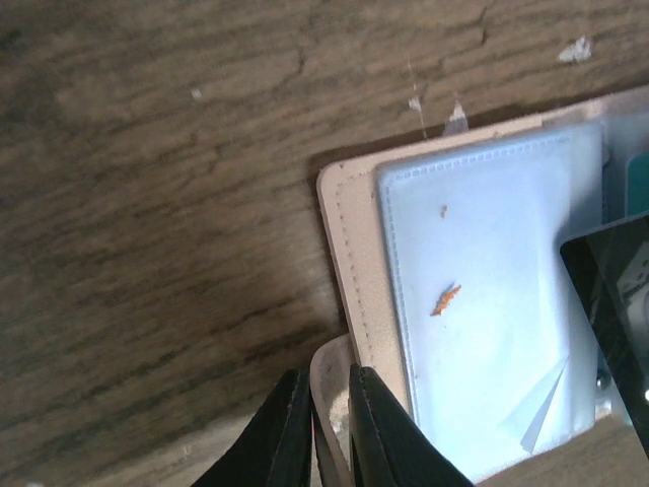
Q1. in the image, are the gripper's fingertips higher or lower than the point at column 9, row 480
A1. Higher.

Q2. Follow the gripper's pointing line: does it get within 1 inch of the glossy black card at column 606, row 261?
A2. No.

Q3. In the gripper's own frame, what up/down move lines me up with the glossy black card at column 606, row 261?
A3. Up by 0.026 m.

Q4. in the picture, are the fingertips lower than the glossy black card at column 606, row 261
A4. Yes.

